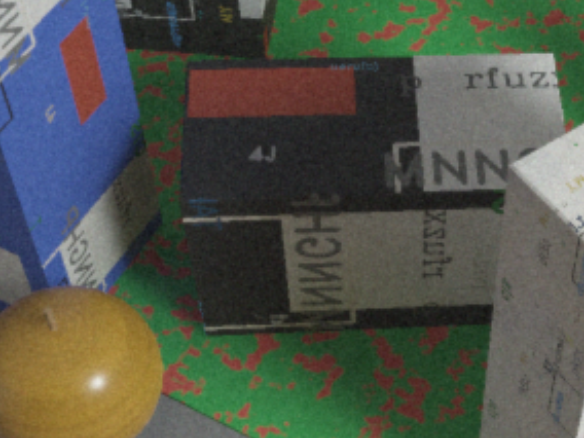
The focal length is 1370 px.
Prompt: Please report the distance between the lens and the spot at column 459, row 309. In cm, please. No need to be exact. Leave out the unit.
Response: 51

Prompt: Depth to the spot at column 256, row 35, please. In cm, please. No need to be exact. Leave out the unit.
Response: 60

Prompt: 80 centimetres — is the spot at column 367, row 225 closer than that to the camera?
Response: Yes

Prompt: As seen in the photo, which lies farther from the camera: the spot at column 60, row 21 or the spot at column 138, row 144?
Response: spot at column 138, row 144

